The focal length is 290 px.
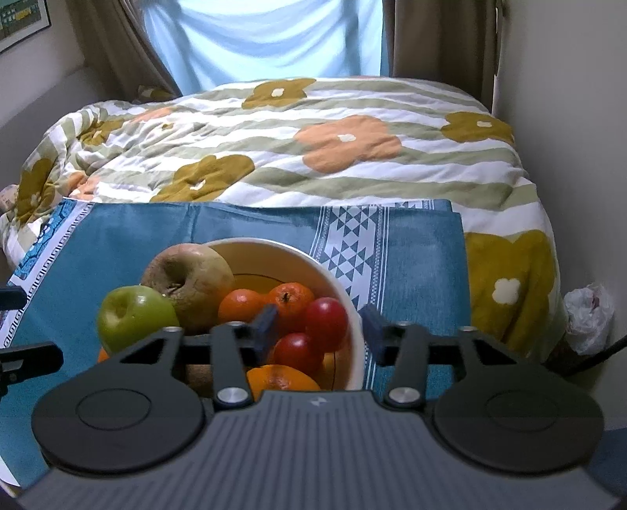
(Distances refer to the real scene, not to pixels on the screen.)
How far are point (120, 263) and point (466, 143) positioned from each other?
79.6 centimetres

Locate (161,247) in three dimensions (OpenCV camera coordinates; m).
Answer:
(-0.178, 0.007, 0.302)

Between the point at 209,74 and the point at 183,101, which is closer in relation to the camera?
the point at 183,101

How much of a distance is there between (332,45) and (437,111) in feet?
2.490

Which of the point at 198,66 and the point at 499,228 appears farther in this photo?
the point at 198,66

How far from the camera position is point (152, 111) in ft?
3.641

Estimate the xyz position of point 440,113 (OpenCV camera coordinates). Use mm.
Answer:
(399, -412, 819)

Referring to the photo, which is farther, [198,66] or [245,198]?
[198,66]

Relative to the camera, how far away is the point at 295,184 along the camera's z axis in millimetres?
678

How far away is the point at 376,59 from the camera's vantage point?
125.5 cm

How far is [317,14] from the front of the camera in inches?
43.74

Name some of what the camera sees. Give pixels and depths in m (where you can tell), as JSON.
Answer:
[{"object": "small tomato", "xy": [326, 322], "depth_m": 0.178}, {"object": "tangerine", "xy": [292, 300], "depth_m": 0.201}, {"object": "bowl", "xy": [355, 334]}]

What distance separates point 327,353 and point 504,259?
1.296 ft

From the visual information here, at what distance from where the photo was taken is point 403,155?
2.259 ft

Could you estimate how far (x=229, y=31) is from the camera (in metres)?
1.205

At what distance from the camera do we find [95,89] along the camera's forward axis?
3.959 ft

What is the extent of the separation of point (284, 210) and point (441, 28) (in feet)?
3.953

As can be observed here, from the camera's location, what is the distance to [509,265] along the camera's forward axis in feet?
1.371
